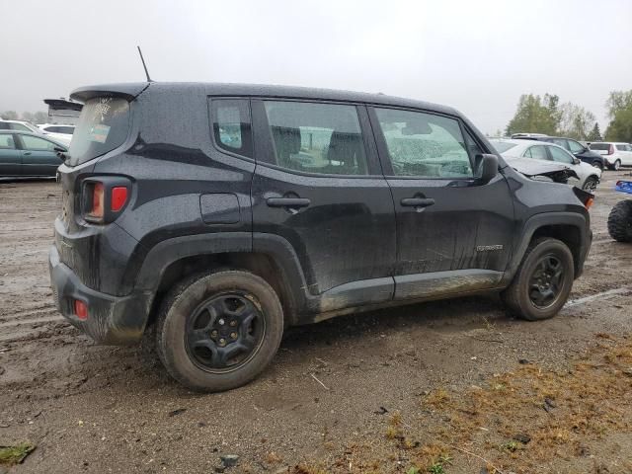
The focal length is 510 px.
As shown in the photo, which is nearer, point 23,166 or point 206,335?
point 206,335

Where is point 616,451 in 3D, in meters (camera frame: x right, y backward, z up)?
(1.48, -2.51, -1.06)

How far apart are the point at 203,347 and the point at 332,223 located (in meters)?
1.06

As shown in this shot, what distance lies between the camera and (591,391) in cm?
311

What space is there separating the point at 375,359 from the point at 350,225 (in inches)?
38.9

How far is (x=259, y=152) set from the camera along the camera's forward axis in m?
3.03

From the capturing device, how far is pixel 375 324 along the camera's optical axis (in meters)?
4.17

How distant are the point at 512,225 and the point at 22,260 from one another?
5.36 metres

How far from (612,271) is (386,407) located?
4720 mm

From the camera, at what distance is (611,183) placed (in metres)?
21.0

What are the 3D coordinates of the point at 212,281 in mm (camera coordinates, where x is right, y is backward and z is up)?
(-583, -2877, -254)

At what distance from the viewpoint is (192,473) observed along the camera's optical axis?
2.32 metres

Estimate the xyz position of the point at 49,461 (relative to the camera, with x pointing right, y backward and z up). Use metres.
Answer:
(-1.25, -2.39, -1.05)

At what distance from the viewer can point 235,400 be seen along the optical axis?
2.96m

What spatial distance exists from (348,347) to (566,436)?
5.06 feet

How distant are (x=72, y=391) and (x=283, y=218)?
5.31 feet

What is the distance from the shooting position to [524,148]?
12.0m

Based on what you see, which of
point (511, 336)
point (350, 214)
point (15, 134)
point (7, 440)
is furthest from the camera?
point (15, 134)

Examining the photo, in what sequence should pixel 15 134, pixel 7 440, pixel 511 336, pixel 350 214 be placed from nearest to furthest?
1. pixel 7 440
2. pixel 350 214
3. pixel 511 336
4. pixel 15 134

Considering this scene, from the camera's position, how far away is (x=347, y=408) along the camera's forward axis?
9.46ft

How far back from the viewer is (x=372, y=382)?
3197 mm

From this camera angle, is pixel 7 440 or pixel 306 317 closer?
pixel 7 440
